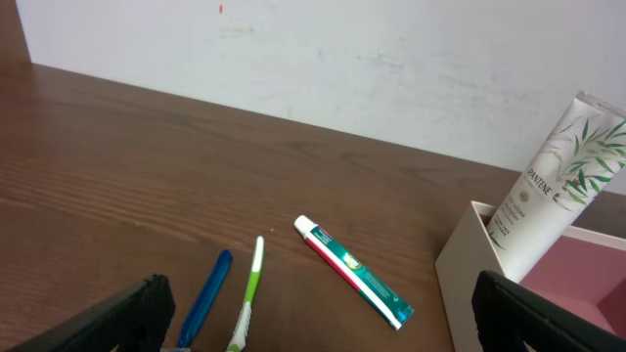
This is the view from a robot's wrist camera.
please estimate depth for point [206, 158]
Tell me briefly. Point [206, 158] lies at roughly 441 millimeters from the camera.
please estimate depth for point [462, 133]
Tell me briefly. Point [462, 133] lies at roughly 600 millimeters from the camera.
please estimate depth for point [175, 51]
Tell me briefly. Point [175, 51] lies at roughly 561 millimeters from the camera.
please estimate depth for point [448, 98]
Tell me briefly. Point [448, 98] lies at roughly 566 millimeters from the camera.
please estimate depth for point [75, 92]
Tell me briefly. Point [75, 92] lies at roughly 529 millimeters from the camera.
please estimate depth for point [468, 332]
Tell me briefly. Point [468, 332] lies at roughly 83 millimeters from the camera.
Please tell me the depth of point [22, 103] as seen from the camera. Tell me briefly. In this image, the depth of point [22, 103] is roughly 465 millimeters.
